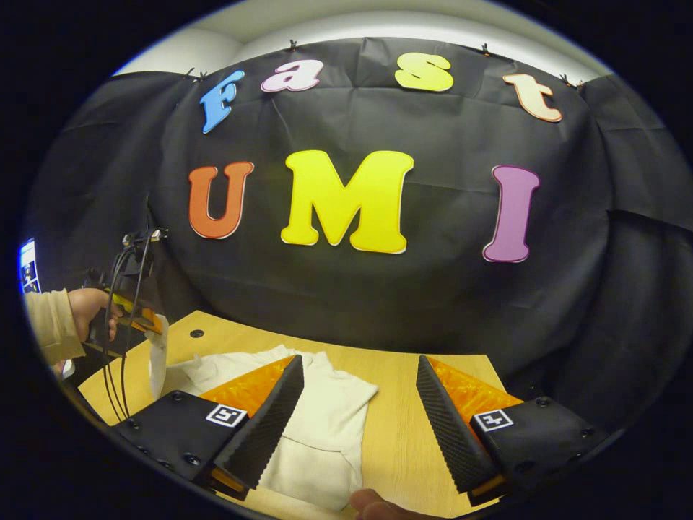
What's the depth of pixel (554, 230) in this frame? Answer in inches. Roughly is fine. Tell me briefly. Roughly 20 in from the viewpoint.
Give the depth of pixel (230, 324) relative to the camera. Answer in inches. Roughly is fine. Tell me briefly. Depth: 31 in.
Estimate the distance between the camera and pixel (297, 310). Answer in inches. Roughly is fine. Tell me briefly. About 29 in from the camera.
Depth estimate for pixel (354, 323), please. Answer in inches. Roughly is fine. Tell me briefly. Roughly 28 in from the viewpoint.
What's the range from the camera to pixel (317, 264)? Answer in inches. Roughly is fine. Tell me briefly. Close to 27 in.
How far is pixel (286, 118) from me, looking through this camera? Answer in inches. Roughly is fine. Tell me briefly. Pixel (286, 118) sits about 25 in away.
distance from camera to pixel (297, 326)? Answer in inches. Roughly is fine. Tell me briefly. The camera is 30 in from pixel (297, 326).
